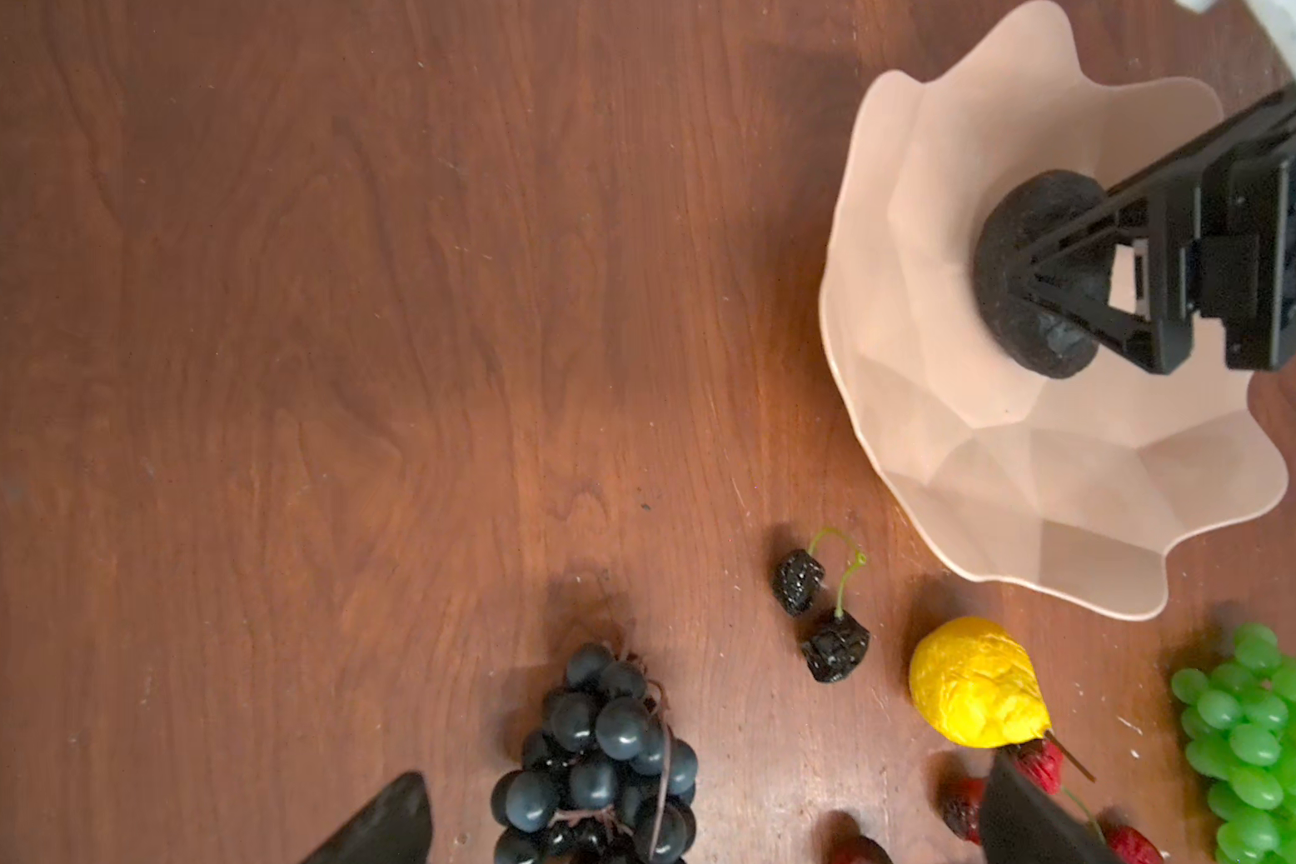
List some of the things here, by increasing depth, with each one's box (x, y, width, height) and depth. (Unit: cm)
yellow ball: [910, 617, 141, 131], 24.9 cm
dark red fruit: [772, 549, 53, 68], 25.5 cm
dark red fruit: [800, 612, 70, 71], 25.5 cm
red berry: [1014, 738, 50, 57], 27.6 cm

